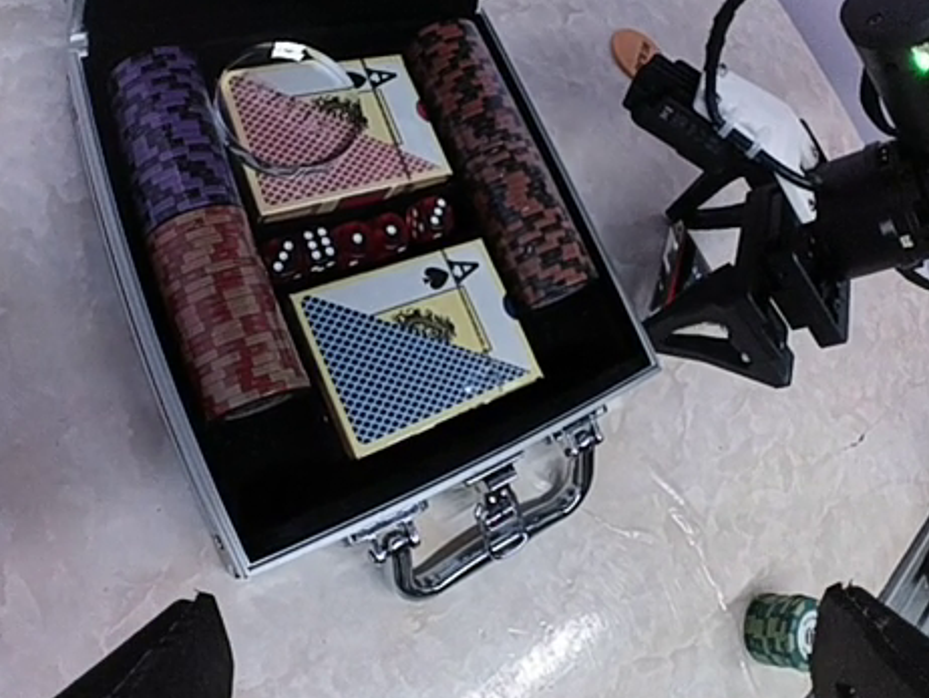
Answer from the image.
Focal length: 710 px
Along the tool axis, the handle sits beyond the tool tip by fourteen centimetres.
